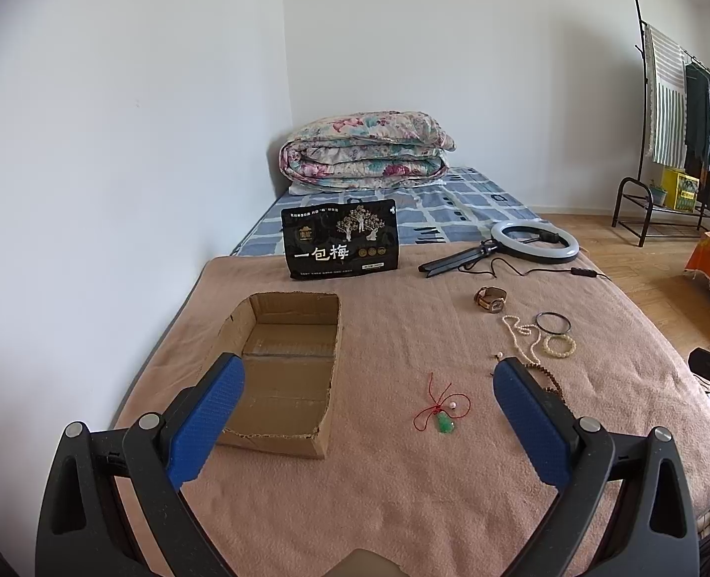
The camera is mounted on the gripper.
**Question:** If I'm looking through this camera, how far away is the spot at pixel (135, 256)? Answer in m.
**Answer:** 0.452m.

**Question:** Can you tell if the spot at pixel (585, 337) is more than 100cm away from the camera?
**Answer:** Nope.

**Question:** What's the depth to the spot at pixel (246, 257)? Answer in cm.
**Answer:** 73.9cm.

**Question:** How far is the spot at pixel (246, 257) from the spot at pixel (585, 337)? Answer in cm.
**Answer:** 75.9cm.

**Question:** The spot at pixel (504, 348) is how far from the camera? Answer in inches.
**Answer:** 17.0in.

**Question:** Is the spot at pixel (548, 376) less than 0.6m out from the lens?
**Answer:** Yep.

